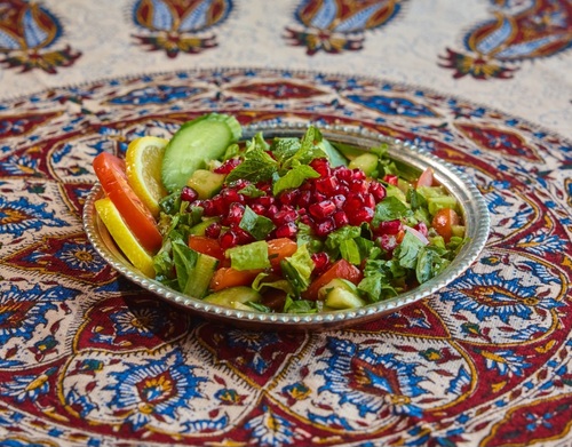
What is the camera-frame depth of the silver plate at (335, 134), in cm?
59.5
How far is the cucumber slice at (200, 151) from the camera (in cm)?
67.2
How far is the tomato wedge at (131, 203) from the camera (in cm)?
61.9
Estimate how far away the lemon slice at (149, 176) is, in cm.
65.0
